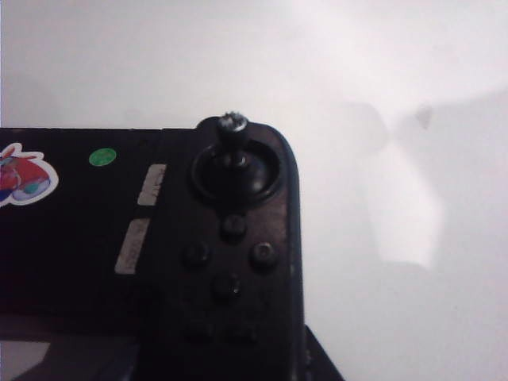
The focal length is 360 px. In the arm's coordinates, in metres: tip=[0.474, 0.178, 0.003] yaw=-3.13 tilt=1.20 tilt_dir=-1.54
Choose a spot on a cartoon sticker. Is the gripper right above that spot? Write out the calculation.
Cartoon sticker: pixel (28, 178)
Going straight down, the gripper lands at: (224, 329)
Error right in the image ≈ -0.076 m
Error up in the image ≈ 0.053 m
Image right, in the arm's axes = (cos(yaw), sin(yaw)) = (cos(-3.13), sin(-3.13)) = (-1.000, -0.012)
Image up, in the arm's axes = (-sin(yaw), cos(yaw)) = (0.012, -1.000)
Move = error right · image right + error up · image up = -0.076 · (-1.000, -0.012) + 0.053 · (0.012, -1.000) = (0.077, -0.052) m
Target = tip + move = (0.474, 0.178) + (0.077, -0.052) = (0.551, 0.126) m
Length of the move = √(0.077² + (-0.052)²) = 0.093 m
Lined up (within 0.02 m)? 0.093 ≥ 0.02, so no
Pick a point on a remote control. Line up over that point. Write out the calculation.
Remote control: pixel (157, 236)
Going straight down, the gripper lands at: (224, 329)
Error right in the image ≈ -0.021 m
Error up in the image ≈ 0.024 m
Image right, in the arm's axes = (cos(yaw), sin(yaw)) = (cos(-3.13), sin(-3.13)) = (-1.000, -0.012)
Image up, in the arm's axes = (-sin(yaw), cos(yaw)) = (0.012, -1.000)
Move = error right · image right + error up · image up = -0.021 · (-1.000, -0.012) + 0.024 · (0.012, -1.000) = (0.021, -0.024) m
Target = tip + move = (0.474, 0.178) + (0.021, -0.024) = (0.495, 0.154) m
Length of the move = √(0.021² + (-0.024)²) = 0.032 m
Lined up before the move (within 0.02 m)? 0.032 ≥ 0.02, so no
